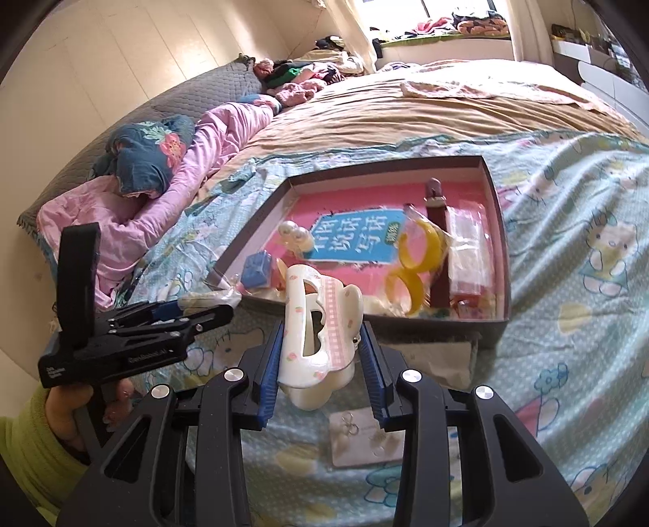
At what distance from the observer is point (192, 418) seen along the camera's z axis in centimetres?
6.0

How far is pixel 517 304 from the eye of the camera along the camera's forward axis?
0.15m

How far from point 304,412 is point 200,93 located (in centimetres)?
199.2

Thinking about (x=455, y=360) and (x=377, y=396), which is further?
(x=455, y=360)

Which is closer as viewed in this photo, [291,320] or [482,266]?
[291,320]

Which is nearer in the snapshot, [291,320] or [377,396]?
[377,396]

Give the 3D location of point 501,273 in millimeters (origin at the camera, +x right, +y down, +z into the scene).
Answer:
(137, 5, 155)

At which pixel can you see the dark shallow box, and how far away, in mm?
(497,211), 183 mm

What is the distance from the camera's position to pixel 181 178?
26.20 inches

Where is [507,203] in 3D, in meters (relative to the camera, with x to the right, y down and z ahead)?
(0.207, -0.071, 0.216)

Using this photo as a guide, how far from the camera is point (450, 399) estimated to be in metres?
0.07

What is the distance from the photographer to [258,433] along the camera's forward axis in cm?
16.5

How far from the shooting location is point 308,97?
49.86 inches

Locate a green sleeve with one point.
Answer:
(24, 446)

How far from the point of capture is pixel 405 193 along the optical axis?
0.30m

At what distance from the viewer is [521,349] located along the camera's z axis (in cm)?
13.1

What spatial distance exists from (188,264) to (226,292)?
0.27 m

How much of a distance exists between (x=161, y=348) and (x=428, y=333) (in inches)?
6.79

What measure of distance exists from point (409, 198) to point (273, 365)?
0.27m
